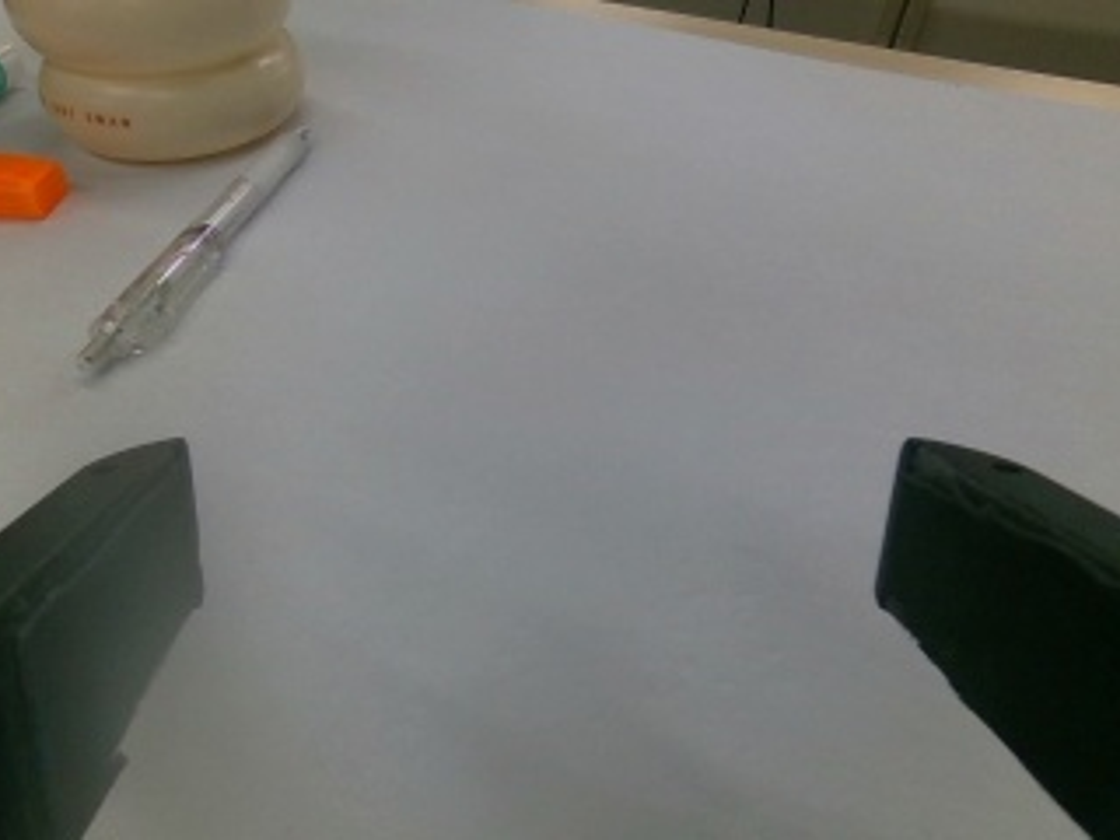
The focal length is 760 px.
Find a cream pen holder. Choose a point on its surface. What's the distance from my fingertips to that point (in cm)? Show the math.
Where the fingertips would meet: pixel (528, 463), depth: about 11.2 cm
Cream pen holder: pixel (173, 75), depth: about 26.6 cm
Ahead = object depth - fingertip depth = 26.6 - 11.2 = 15.4 cm
Right of the fingertips: about -11.3 cm
Down from the fingertips: about -12.8 cm
Total distance = sqrt(ahead^2 + right^2 + down^2) = sqrt(15.4^2 + (-11.3)^2 + (-12.8)^2) = 23.0 cm
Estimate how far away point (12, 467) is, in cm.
17.6
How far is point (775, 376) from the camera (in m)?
0.20
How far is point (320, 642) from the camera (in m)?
0.14
